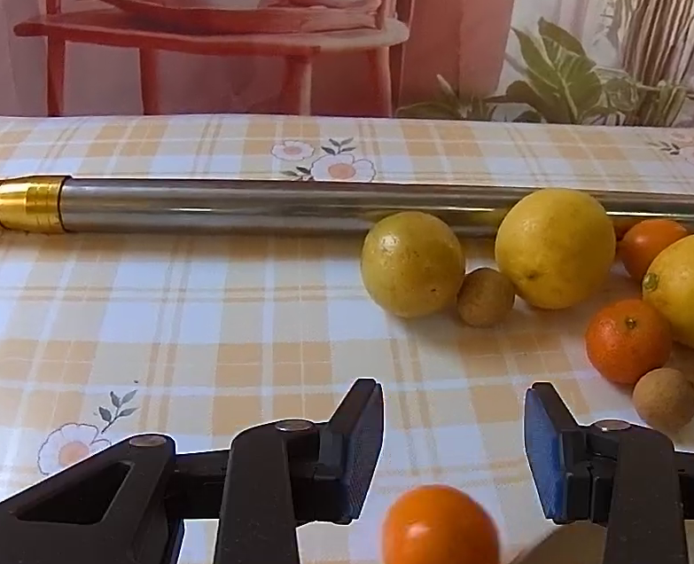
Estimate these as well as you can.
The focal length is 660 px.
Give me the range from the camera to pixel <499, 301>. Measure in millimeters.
Its depth is about 288 millimeters.
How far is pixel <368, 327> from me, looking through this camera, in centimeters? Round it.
Depth: 30 centimeters.
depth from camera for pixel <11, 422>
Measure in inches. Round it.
I'd estimate 10 inches.
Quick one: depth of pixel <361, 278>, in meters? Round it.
About 0.32 meters.
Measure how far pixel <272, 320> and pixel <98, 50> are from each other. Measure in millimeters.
approx 565 millimeters
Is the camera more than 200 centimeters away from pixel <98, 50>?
no
